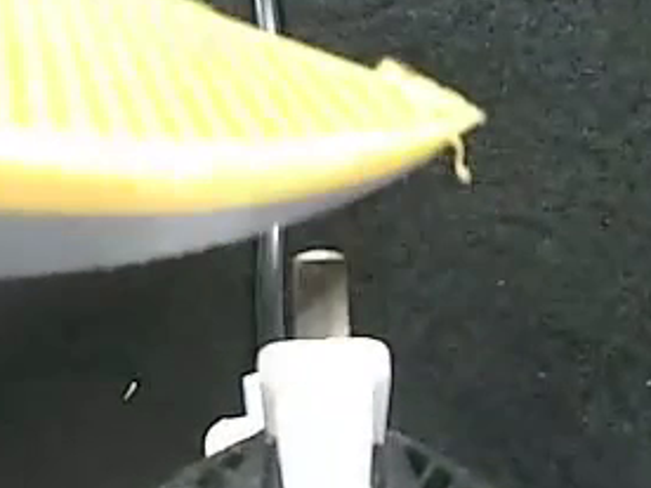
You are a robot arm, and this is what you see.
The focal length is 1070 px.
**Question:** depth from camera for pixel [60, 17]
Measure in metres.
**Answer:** 0.093 metres

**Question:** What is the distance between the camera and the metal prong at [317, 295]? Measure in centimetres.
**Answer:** 12.6 centimetres

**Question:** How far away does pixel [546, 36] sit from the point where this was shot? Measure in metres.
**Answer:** 0.210 metres

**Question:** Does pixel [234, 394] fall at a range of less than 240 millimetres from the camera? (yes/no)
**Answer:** yes

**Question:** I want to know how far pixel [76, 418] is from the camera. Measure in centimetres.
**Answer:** 18.9 centimetres

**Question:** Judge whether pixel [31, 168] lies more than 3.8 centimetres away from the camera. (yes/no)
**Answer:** yes

